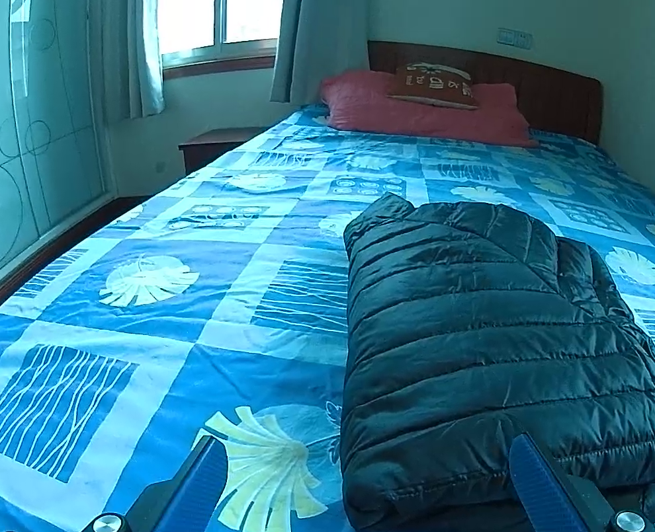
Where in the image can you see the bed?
column 113, row 378
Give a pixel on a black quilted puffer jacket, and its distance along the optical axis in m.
column 491, row 345, 0.24m
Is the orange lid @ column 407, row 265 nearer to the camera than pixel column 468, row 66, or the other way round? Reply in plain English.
I can't spot any orange lid.
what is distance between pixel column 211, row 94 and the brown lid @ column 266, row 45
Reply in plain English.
I can't tell, because I don't see any brown lid.
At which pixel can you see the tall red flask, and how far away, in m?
There isn't a tall red flask in this view.
